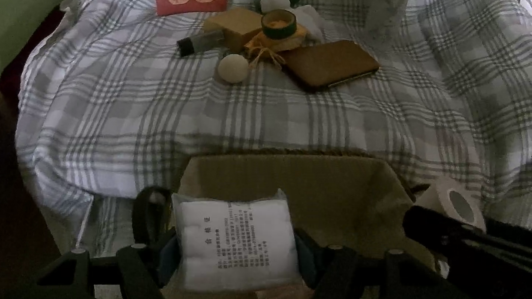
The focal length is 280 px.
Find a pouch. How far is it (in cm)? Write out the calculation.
Position in the image: (236, 241)
Endpoints: (180, 245), (294, 236)
Span in pixels = √((294 - 180)² + (245 - 236)²) = 114 px
Physical span ≈ 5.5 cm
Distance = focal length · physical span / span in pixels = 280 · 5.5 / 114 = 13.5 cm
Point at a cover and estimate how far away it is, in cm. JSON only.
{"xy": [199, 120], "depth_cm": 29.6}
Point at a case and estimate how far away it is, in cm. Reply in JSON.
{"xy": [333, 66], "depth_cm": 34.7}
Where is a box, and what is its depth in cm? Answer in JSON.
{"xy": [291, 172], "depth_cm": 29.2}
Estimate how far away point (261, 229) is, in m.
0.130
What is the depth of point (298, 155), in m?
0.286
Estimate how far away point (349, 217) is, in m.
0.318
